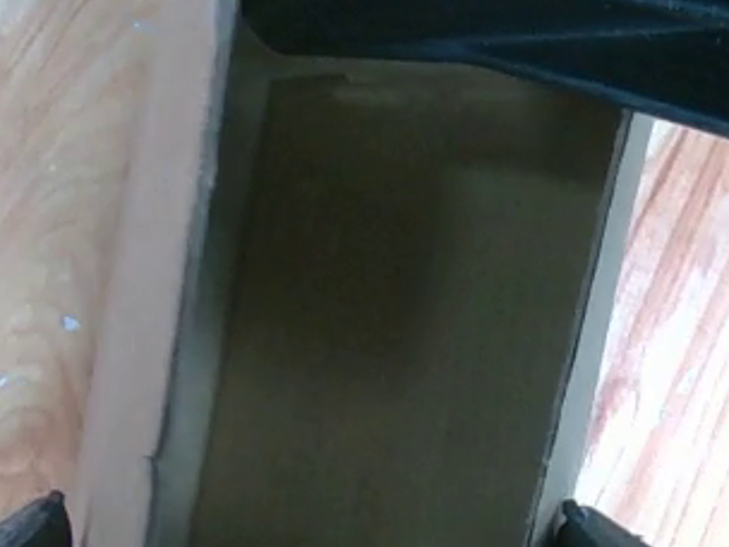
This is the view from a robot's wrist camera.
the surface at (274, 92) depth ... 6.7 inches
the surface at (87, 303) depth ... 7.7 inches
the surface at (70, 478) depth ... 7.6 inches
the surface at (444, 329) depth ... 5.7 inches
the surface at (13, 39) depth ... 7.7 inches
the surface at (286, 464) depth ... 6.2 inches
